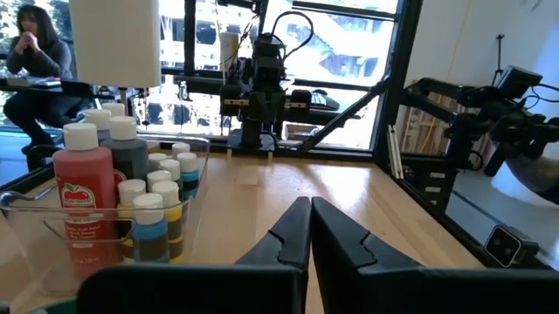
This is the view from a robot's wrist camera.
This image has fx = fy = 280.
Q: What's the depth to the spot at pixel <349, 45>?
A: 3083mm
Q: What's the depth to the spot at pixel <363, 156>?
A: 798mm
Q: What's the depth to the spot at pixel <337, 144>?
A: 844mm
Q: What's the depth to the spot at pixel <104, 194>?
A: 290mm
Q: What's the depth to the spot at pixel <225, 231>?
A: 419mm
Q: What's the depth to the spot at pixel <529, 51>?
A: 3158mm
